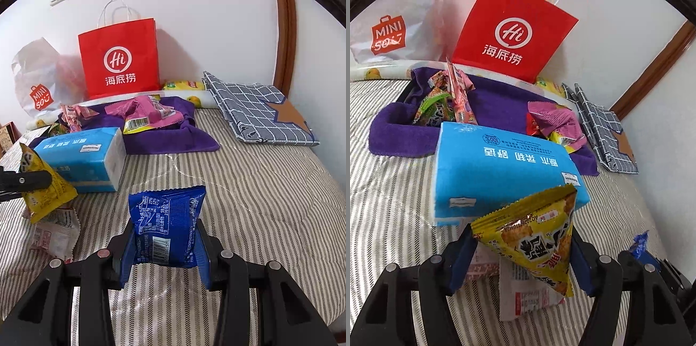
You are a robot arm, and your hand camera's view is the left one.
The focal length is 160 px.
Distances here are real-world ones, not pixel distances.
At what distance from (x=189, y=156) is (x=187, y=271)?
173 millimetres

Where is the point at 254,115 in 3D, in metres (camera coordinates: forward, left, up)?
(0.333, -0.191, 0.134)

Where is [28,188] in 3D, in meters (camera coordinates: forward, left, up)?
(0.109, 0.134, -0.012)

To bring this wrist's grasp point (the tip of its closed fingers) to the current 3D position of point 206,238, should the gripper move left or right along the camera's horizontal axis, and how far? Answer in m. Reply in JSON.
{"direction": "right", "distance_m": 0.025}

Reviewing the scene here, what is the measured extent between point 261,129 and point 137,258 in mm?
314

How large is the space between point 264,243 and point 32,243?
27.6cm

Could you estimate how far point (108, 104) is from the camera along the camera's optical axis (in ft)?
1.293

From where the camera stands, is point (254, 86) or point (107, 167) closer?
point (107, 167)

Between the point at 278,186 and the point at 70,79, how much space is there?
2.005ft

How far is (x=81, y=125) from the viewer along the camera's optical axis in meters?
0.346

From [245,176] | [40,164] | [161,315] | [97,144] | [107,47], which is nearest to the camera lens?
[161,315]

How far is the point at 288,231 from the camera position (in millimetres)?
153

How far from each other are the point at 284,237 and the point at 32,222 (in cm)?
27.1

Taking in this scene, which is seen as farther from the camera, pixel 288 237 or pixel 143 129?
pixel 143 129

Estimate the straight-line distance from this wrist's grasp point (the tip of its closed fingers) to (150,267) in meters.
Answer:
0.047

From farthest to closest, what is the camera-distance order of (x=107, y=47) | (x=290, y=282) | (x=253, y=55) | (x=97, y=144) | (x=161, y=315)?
1. (x=253, y=55)
2. (x=107, y=47)
3. (x=97, y=144)
4. (x=161, y=315)
5. (x=290, y=282)

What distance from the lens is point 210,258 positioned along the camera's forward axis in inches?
2.89

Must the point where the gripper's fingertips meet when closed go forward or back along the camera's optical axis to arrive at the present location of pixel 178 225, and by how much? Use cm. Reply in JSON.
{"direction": "back", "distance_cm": 2.7}

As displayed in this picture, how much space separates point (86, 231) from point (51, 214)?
48 millimetres

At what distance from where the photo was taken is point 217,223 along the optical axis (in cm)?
16.8

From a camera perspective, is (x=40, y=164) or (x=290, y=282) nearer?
(x=290, y=282)

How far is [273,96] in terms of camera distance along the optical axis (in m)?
0.402

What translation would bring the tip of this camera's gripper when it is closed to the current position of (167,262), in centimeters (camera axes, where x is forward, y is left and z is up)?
(-2.5, -0.1, -1.9)

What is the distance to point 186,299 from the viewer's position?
11.1 centimetres

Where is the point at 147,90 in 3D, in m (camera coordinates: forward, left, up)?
(0.436, 0.073, 0.242)

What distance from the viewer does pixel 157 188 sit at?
0.687 feet

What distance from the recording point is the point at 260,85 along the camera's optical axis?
1.453 feet
